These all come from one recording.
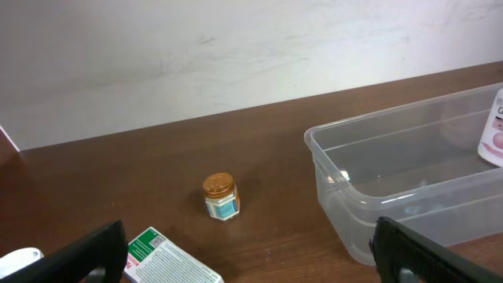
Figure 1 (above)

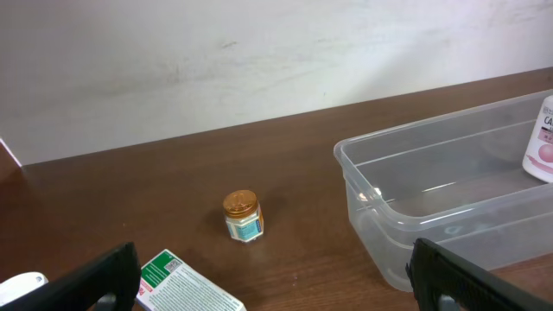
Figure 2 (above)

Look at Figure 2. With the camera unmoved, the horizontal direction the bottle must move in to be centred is left.
